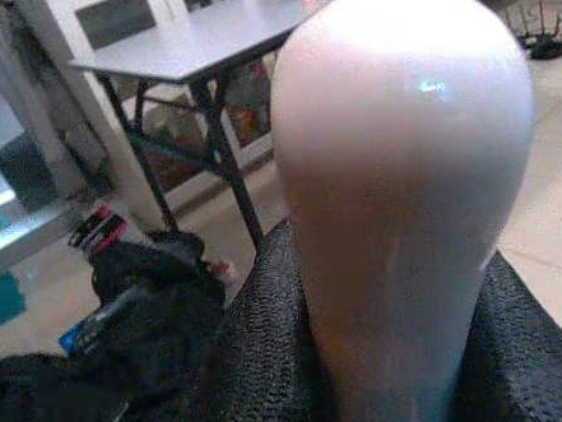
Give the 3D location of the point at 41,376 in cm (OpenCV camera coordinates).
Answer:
(-37.8, 26.4, 87.4)

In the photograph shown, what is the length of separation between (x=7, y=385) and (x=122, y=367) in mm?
173

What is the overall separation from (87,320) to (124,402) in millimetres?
310

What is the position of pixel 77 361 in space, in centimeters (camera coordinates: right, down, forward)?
(-34.7, 25.8, 93.8)

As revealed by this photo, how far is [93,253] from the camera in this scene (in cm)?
118.6

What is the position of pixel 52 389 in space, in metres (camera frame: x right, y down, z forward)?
(-0.351, 0.276, 0.849)

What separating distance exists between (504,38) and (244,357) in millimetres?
48

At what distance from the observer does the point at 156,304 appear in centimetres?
106.9

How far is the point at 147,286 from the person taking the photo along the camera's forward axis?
3.646 ft

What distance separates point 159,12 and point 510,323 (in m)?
1.739

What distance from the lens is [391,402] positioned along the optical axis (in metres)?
0.065

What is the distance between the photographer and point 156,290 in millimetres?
1121

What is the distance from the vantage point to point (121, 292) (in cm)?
111.7

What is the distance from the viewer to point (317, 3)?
1.068 m

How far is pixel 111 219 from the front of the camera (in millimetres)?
1178

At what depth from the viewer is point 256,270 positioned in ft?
0.258
